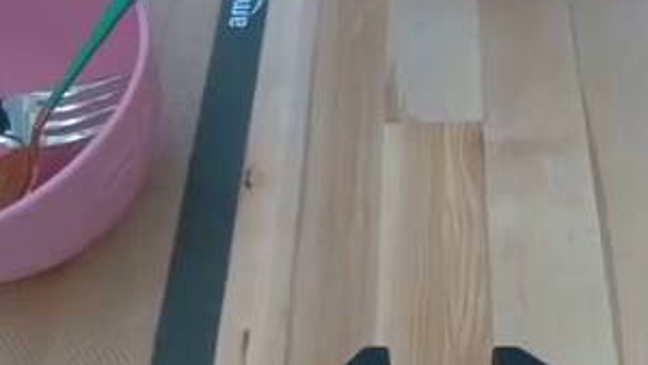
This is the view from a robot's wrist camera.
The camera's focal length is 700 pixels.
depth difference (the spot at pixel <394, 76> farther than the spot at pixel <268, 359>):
7.2cm
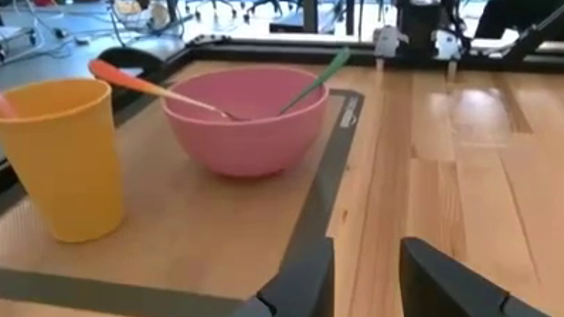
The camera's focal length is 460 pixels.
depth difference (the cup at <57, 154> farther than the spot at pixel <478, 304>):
25.5cm
